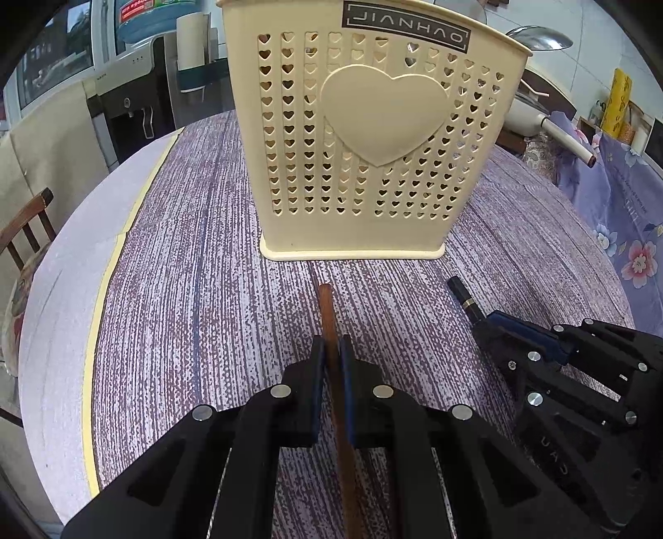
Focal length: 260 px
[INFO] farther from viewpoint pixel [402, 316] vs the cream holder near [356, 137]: Pixel [402, 316].
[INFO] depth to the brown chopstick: 14.2 centimetres.
